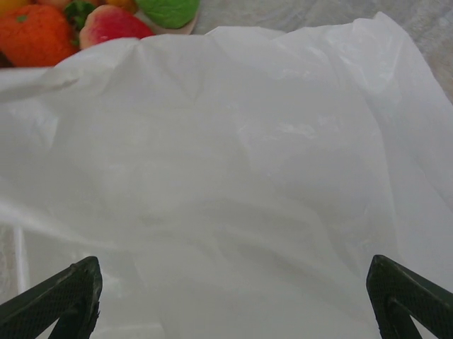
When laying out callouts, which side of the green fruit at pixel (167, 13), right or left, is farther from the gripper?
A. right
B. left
B
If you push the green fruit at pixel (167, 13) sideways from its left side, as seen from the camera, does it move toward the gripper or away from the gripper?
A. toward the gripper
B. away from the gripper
A
